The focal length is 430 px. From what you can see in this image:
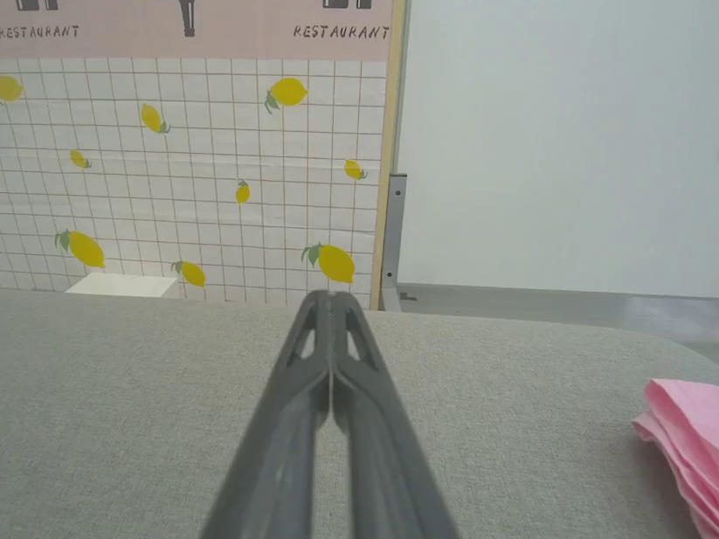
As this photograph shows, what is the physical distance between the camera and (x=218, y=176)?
0.871 metres

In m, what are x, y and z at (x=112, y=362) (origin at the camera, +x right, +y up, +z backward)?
(-0.200, -0.076, -0.333)

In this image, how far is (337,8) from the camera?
753 mm

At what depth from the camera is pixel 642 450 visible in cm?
29.4

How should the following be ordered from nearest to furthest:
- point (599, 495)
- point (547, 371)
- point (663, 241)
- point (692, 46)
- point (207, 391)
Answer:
point (599, 495), point (207, 391), point (547, 371), point (692, 46), point (663, 241)

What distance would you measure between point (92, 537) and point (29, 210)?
97.8 centimetres

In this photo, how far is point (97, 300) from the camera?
0.443 m

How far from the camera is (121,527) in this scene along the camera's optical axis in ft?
0.696

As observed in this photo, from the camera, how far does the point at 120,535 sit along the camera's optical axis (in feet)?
0.682

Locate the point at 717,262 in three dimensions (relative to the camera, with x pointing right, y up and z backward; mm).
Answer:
(857, 17, -1108)

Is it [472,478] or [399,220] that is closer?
[472,478]

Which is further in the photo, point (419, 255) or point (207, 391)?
point (419, 255)

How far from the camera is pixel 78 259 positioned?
3.148ft

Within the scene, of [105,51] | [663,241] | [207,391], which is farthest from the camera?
[663,241]

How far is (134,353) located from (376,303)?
0.669 metres

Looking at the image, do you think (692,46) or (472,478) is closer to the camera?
(472,478)

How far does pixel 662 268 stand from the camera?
1.118 meters

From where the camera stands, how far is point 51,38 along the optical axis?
0.760 metres

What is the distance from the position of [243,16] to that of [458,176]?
0.571 meters

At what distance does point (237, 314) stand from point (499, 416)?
25.7 centimetres

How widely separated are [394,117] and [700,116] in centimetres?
67.9

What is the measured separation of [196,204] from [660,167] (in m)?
1.029

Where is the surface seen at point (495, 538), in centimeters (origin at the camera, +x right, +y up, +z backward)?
(6.8, -13.6, -22.7)
